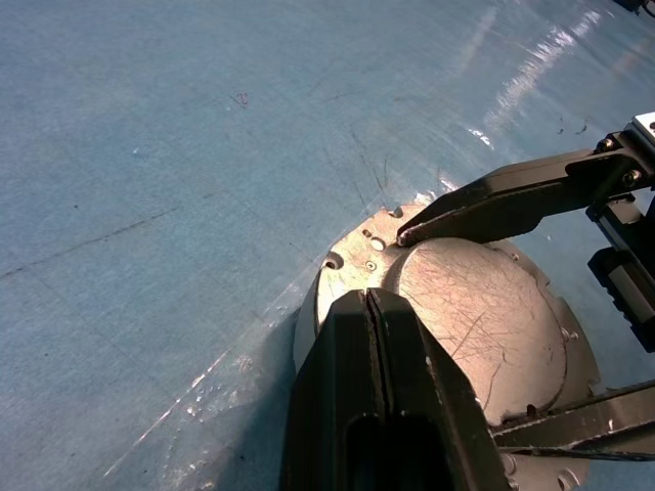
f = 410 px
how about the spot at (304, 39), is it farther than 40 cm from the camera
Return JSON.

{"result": false}

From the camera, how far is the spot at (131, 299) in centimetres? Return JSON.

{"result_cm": 13.9}

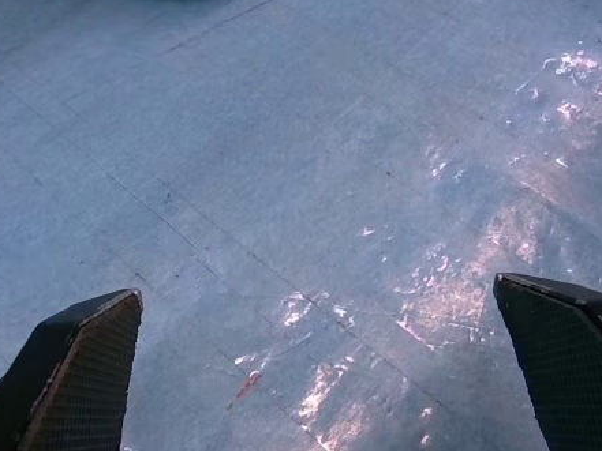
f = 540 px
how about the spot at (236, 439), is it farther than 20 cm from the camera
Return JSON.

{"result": false}

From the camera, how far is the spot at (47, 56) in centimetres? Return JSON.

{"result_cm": 19.5}

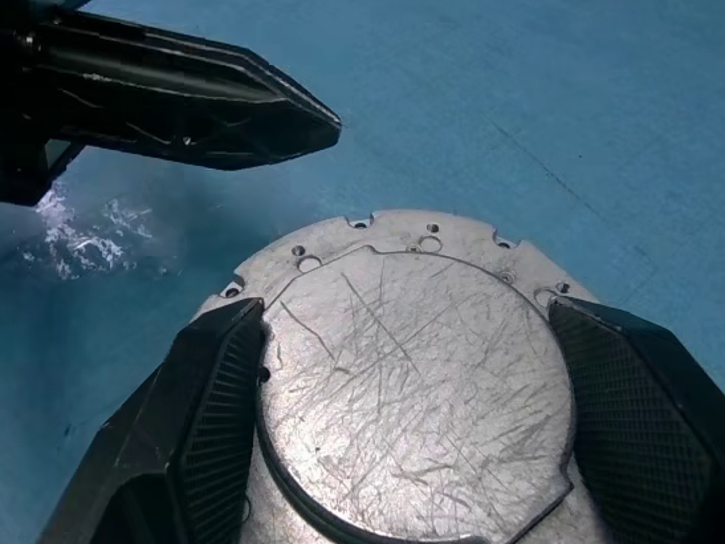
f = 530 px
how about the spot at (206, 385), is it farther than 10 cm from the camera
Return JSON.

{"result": false}

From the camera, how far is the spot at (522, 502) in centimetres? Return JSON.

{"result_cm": 8.0}

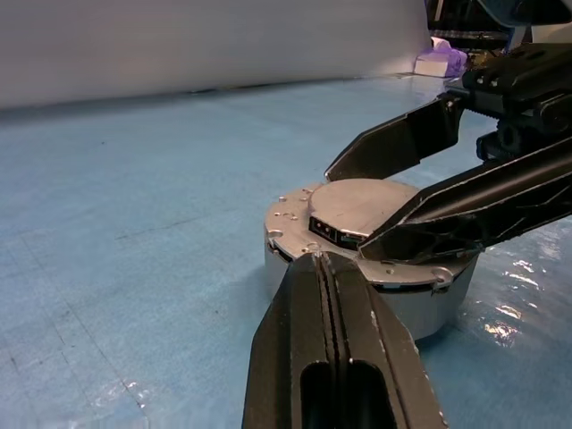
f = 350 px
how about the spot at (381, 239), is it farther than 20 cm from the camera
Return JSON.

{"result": false}

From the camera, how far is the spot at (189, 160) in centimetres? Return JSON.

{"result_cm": 33.9}

